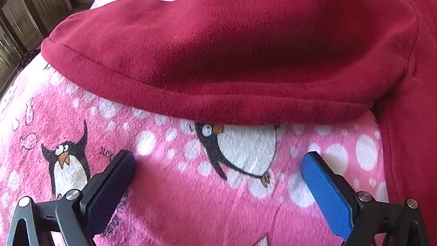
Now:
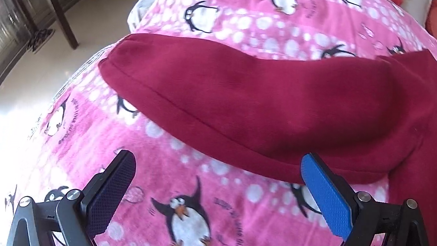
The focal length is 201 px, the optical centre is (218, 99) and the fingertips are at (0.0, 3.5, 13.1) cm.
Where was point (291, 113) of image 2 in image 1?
[180, 28]
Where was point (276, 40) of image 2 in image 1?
out of view
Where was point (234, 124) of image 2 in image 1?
[119, 53]
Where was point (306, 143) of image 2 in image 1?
[201, 60]
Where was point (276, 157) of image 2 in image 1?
[166, 86]
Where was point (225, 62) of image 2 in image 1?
[131, 8]
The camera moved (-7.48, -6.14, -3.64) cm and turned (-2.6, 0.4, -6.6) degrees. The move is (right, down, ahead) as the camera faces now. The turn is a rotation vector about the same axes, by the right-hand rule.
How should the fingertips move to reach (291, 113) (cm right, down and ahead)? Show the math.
In image 1: (180, 28)
Lens distortion: small
With the camera's turn undone = (180, 28) rotated by (2.6, -0.4, 6.6) degrees = (187, 13)
Parallax in x = 187 - 291 = -104 px
Pixels from centre = 187 - 218 = -31 px
Depth = (focal length × move right - pixels from centre × move ahead) / parallax = (201 × (-7.48) - (-31) × (-3.64)) / (-104) = (-1503.48 - 112.84) / (-104) = -1616.32 / (-104) = 15.5 cm
Right of the camera ≈ 5.9 cm
Down from the camera ≈ 1.1 cm
From the fingertips = (right, down, depth) - fingertips = (5.9, 1.1, 15.5) - (0.0, 3.5, 13.1) = (5.9, -2.4, 2.4) cm
If I closed now, would that point be between the fingertips? no
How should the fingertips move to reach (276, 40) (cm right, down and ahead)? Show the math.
In image 1: out of view, so can't triangulate
Estimated depth ≈ 21.4 cm
Right of the camera ≈ 6.6 cm
Down from the camera ≈ -6.7 cm
From the fingertips = (right, down, depth) - fingertips = (6.6, -6.7, 21.4) - (0.0, 3.5, 13.1) = (6.6, -10.2, 8.3) cm
If I closed now, would that point be between the fingertips? no
